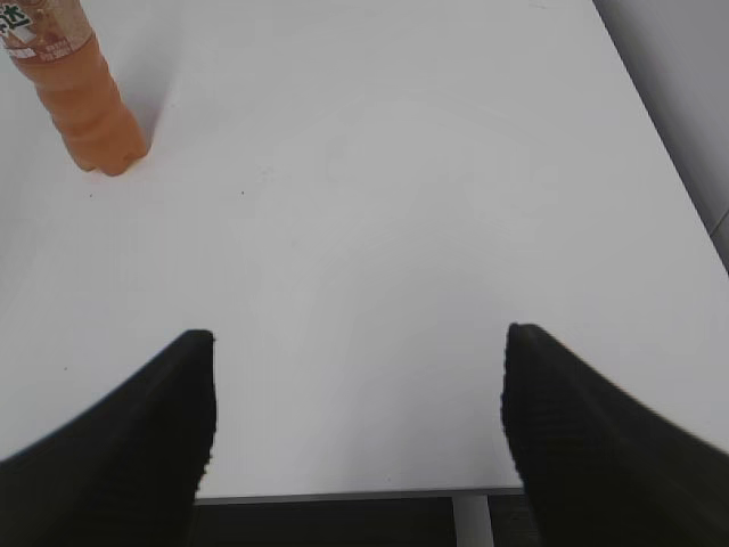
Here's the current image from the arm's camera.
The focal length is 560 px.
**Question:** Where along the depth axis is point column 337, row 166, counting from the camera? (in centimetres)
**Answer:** approximately 49.1 centimetres

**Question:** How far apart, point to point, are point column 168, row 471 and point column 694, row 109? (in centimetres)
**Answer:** approximately 56.1 centimetres

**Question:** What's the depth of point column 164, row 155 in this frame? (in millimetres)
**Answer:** approximately 505 millimetres

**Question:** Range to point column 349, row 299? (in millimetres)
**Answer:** approximately 410 millimetres

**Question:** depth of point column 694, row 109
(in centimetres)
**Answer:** approximately 51.5 centimetres

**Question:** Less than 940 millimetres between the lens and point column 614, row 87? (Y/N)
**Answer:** Y

